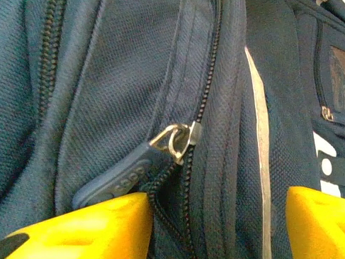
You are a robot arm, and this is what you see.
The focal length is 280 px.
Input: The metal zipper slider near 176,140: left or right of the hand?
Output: I'm going with left.
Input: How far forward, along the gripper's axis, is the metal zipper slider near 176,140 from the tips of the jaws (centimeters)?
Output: 0.7 centimeters along the approach axis.
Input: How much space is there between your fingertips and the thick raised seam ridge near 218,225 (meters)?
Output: Roughly 0.009 meters.
